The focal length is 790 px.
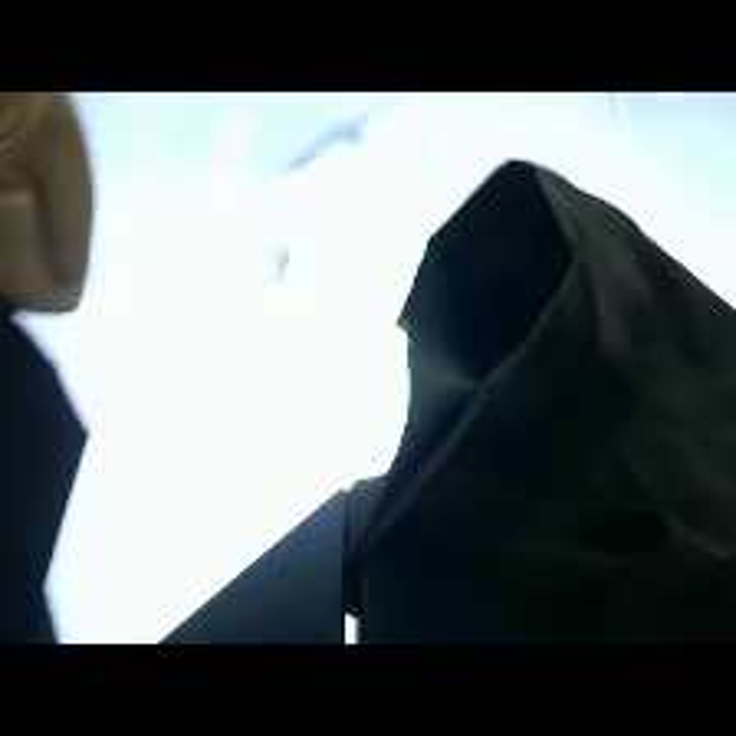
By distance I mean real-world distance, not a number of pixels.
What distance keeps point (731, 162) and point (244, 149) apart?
0.950 ft

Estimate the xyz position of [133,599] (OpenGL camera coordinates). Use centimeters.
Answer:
(-12.7, -13.3, -47.8)

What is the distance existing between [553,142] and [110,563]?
368mm

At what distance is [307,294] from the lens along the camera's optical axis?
48.1 cm

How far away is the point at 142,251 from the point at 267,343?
10.9 cm

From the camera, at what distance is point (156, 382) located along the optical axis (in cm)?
49.6

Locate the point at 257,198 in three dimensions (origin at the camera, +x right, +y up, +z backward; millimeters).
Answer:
(-54, 115, -499)

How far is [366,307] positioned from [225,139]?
0.497 feet

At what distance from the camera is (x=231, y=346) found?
48.8 centimetres

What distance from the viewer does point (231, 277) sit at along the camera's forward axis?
49.4 centimetres

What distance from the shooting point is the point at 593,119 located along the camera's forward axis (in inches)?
18.17

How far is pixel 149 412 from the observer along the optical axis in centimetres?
49.4

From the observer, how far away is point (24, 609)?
18.86 inches

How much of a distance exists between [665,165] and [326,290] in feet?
0.677

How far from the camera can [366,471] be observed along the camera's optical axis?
458 mm

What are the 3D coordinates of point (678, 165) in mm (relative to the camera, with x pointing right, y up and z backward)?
(190, 122, -446)

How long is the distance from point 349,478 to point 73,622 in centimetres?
19.4

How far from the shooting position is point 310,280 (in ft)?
1.580
